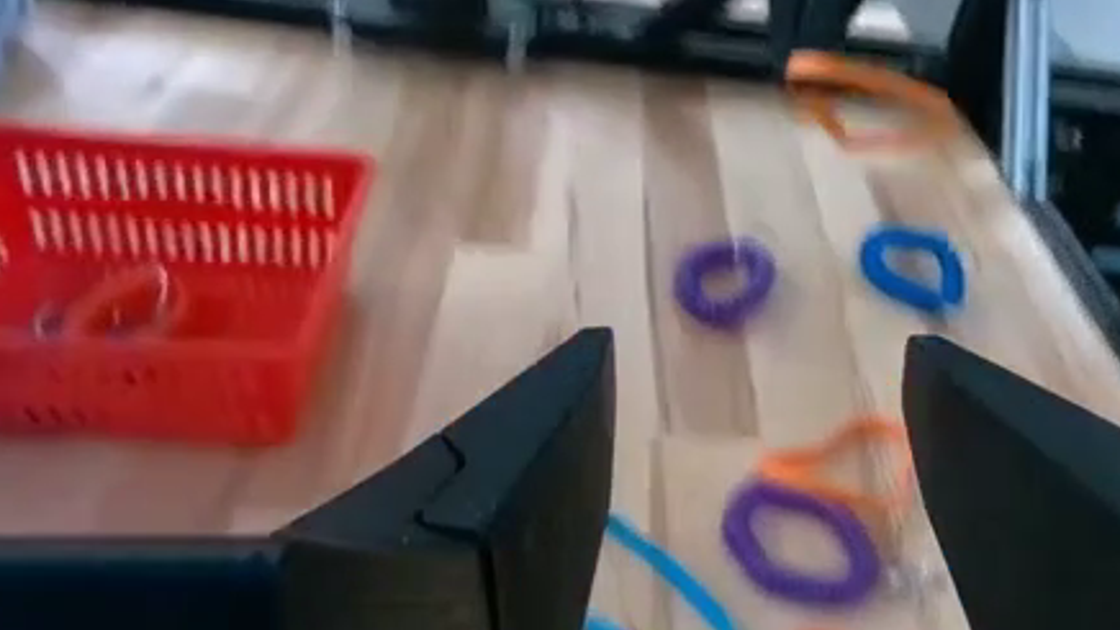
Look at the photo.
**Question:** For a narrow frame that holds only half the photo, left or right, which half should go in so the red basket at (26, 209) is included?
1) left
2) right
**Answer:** 1) left

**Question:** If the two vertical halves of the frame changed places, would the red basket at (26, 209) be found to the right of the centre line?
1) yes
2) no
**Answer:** 1) yes

